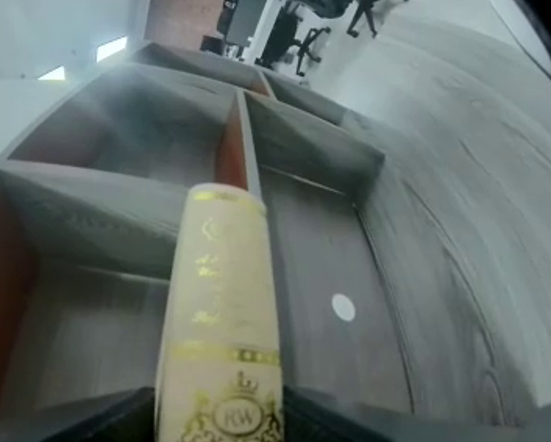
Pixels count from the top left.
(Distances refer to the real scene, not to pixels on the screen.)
pixel (325,169) distance from pixel (275,372) ... 20 in
pixel (230,277) distance from pixel (138,247) ... 6 in
pixel (21,289) distance from pixel (227,241) ... 9 in
pixel (138,247) z distance from camera ... 8 in
nearer to lens (pixel (21,289) / pixel (227,241)) ... Pixel (227,241)
camera-to-pixel (230,277) distance ... 4 in
